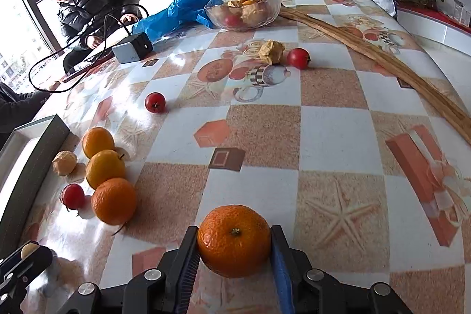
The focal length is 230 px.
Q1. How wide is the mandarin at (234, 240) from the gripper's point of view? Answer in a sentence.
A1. Edge to edge, the mandarin at (234, 240) spans 3.5 centimeters.

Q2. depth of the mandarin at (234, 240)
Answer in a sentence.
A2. The distance from the camera to the mandarin at (234, 240) is 9.8 centimeters.

